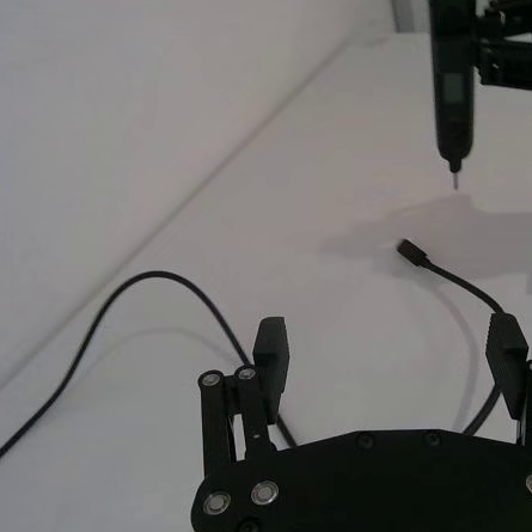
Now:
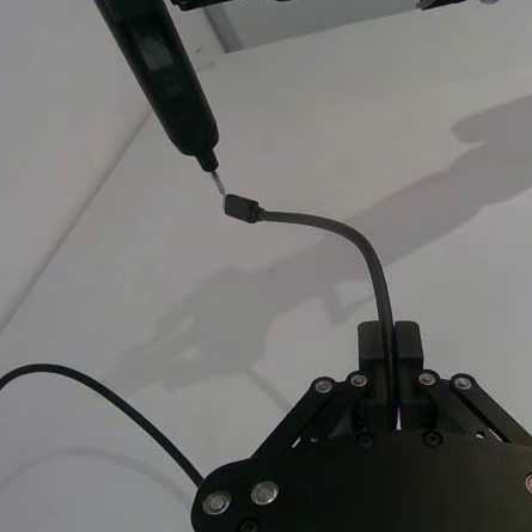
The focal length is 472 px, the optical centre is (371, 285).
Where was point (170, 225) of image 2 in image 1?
[314, 193]
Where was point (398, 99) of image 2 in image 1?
out of view
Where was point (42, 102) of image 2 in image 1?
[230, 50]
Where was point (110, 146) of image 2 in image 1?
[275, 101]
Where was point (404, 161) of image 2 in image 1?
out of view
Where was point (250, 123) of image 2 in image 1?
[412, 107]
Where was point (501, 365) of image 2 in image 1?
out of view
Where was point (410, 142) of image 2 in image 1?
out of view
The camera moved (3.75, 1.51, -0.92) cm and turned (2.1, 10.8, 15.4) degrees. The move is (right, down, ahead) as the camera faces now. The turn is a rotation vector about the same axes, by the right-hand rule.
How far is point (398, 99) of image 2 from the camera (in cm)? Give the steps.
Same point in image 1: out of view, so can't triangulate
Estimated depth: about 53.3 cm
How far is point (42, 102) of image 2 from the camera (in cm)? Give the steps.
Same point in image 1: (230, 50)
Lens distortion: too large to triangulate
Estimated depth: about 52.3 cm
